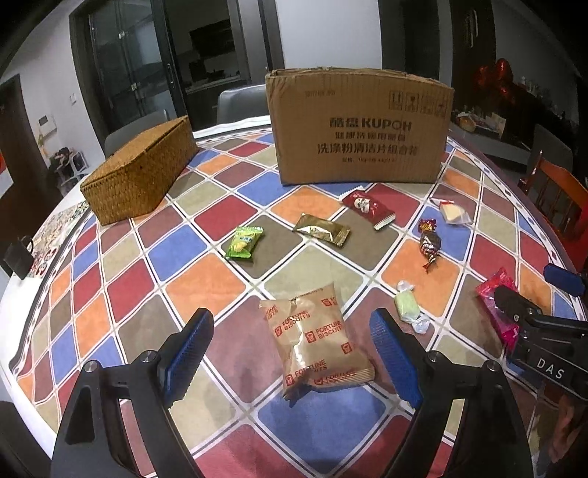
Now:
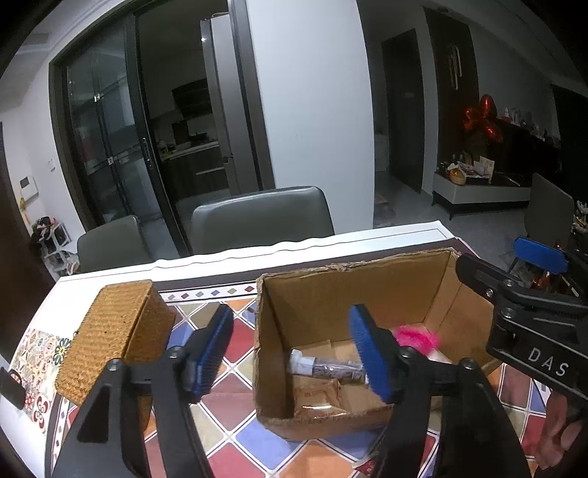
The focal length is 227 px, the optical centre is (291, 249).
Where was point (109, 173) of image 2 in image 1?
[133, 102]
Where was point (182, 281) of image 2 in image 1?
[206, 136]
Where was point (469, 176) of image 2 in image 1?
[478, 126]
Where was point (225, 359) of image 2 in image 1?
[239, 156]
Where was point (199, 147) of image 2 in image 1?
[217, 82]
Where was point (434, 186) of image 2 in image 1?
hidden
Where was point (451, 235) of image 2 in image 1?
hidden
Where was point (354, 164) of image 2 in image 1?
hidden
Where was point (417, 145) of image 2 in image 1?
hidden
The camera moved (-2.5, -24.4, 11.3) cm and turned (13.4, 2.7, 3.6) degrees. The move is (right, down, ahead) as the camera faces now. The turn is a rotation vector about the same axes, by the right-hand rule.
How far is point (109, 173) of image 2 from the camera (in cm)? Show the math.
Match in image 1: (133, 102)
Lens distortion: too large to triangulate
Estimated depth ≈ 116.3 cm
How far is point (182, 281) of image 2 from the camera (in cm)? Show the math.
Match in image 1: (206, 136)
Lens distortion: too large to triangulate
Estimated depth ≈ 48.7 cm
